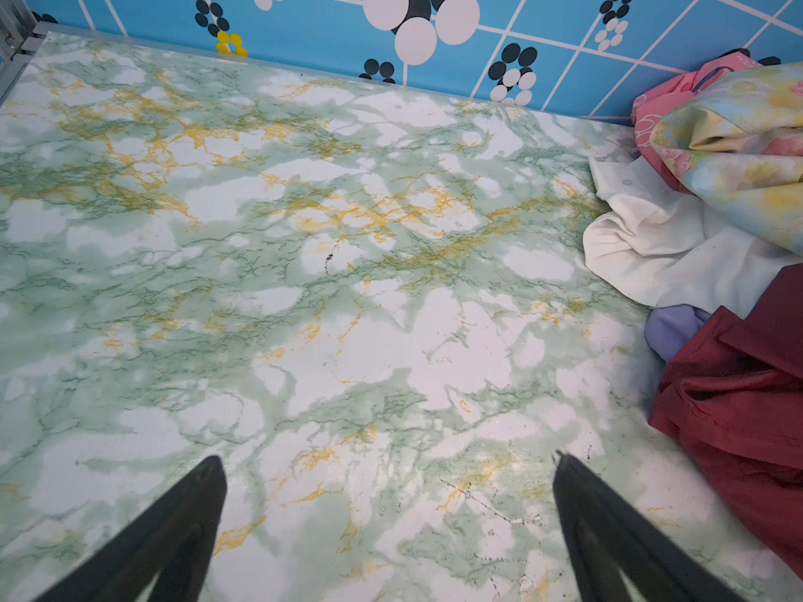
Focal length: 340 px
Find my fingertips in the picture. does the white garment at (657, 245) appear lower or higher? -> higher
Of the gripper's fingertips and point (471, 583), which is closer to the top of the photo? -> the gripper's fingertips
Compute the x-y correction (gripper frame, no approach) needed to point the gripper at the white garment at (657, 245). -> 323 mm to the right / 55 mm down
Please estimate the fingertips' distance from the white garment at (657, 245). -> 448 mm
